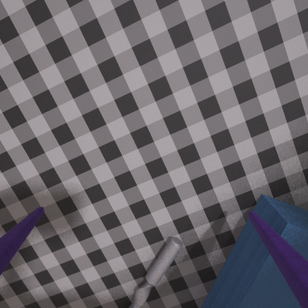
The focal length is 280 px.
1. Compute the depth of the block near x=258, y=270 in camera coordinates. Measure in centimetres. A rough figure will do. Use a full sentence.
The block near x=258, y=270 sits 14 centimetres from the camera.
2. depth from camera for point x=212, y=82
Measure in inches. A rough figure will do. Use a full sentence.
The range from the camera to point x=212, y=82 is 6 inches.
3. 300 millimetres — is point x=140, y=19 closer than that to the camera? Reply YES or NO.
YES.
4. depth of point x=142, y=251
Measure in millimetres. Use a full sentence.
Point x=142, y=251 sits 173 millimetres from the camera.
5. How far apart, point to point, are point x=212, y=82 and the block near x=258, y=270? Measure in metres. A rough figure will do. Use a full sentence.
The direct distance between point x=212, y=82 and the block near x=258, y=270 works out to 0.10 metres.
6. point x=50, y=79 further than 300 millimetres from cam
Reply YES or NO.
NO.
